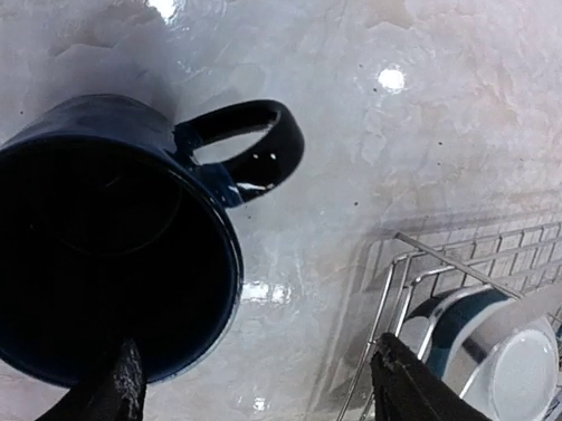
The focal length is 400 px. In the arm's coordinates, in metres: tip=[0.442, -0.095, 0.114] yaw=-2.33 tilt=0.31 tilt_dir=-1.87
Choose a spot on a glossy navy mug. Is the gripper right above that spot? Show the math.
Glossy navy mug: pixel (89, 238)
Spot straight below the gripper: (235, 305)
Gap right in the picture ≈ -0.052 m
Gap up in the picture ≈ -0.011 m (as if seen from straight overhead; perspective puts the point's pixel above the landing spot)
Picture right, in the arm's axes = (cos(yaw), sin(yaw)) = (cos(-2.33), sin(-2.33)) = (-0.688, -0.725)
Picture up, in the arm's axes = (-sin(yaw), cos(yaw)) = (0.725, -0.688)
Move = gap right * picture right + gap up * picture up = -0.052 * (-0.688, -0.725) + (-0.011) * (0.725, -0.688) = (0.028, 0.045) m
Target = tip + move = (0.442, -0.095) + (0.028, 0.045) = (0.470, -0.050) m
Length of the move = sqrt(0.028^2 + 0.045^2) = 0.053 m
Lined up (within 0.02 m)? 0.053 >= 0.02, so no
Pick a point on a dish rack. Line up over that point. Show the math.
Dish rack: pixel (522, 259)
Spot straight below the gripper: (235, 305)
Gap right in the picture ≈ 0.285 m
Gap up in the picture ≈ -0.107 m (as if seen from straight overhead; perspective puts the point's pixel above the landing spot)
Picture right, in the arm's axes = (cos(yaw), sin(yaw)) = (cos(-2.33), sin(-2.33)) = (-0.688, -0.725)
Picture up, in the arm's axes = (-sin(yaw), cos(yaw)) = (0.725, -0.688)
Move = gap right * picture right + gap up * picture up = 0.285 * (-0.688, -0.725) + (-0.107) * (0.725, -0.688) = (-0.274, -0.133) m
Target = tip + move = (0.442, -0.095) + (-0.274, -0.133) = (0.168, -0.228) m
Length of the move = sqrt((-0.274)^2 + (-0.133)^2) = 0.305 m
Already lined up (within 0.02 m)? 0.305 >= 0.02, so no
